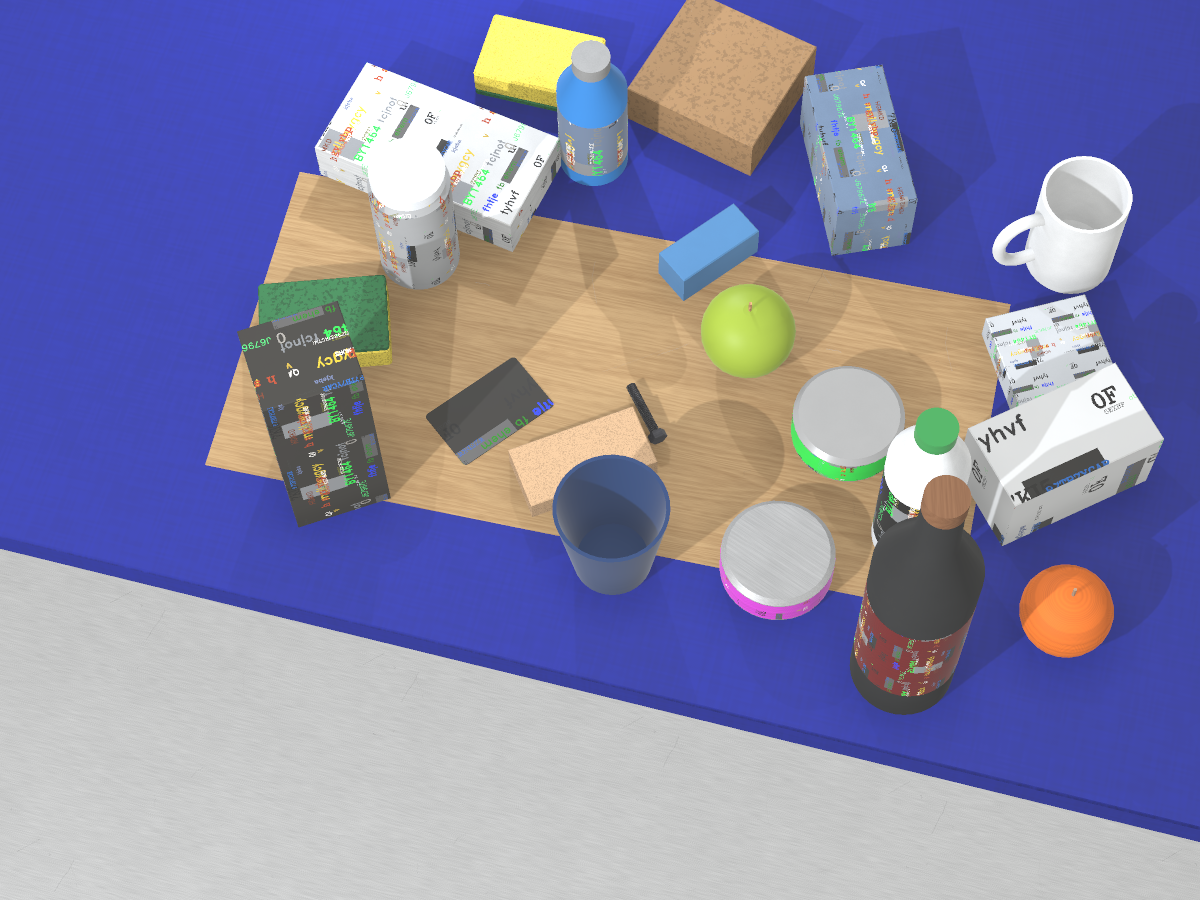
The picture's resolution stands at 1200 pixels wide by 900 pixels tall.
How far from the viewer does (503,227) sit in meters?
1.94

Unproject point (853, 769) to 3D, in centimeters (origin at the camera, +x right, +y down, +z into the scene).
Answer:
(27.3, 34.4, 265.6)

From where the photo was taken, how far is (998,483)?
1.80 meters

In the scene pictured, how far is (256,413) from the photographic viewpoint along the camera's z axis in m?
1.91

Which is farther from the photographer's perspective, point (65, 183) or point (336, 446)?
point (65, 183)

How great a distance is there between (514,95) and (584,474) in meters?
0.39

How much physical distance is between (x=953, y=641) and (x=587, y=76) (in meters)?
0.52

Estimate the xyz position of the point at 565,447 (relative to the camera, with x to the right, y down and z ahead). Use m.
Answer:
(-0.026, -0.002, 1.871)

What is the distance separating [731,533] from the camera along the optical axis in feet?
5.98

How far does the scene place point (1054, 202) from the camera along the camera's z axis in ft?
6.37

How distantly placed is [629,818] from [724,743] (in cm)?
13.3

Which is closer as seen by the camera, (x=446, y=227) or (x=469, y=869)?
(x=446, y=227)

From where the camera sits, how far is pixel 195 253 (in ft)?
6.48

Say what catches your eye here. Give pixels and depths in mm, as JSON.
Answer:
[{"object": "block", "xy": [708, 252], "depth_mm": 1928}, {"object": "can", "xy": [777, 560], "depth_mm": 1813}]

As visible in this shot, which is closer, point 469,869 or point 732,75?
point 732,75

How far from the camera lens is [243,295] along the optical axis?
1957 mm

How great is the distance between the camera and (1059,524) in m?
1.86

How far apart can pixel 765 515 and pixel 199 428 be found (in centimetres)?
44.4
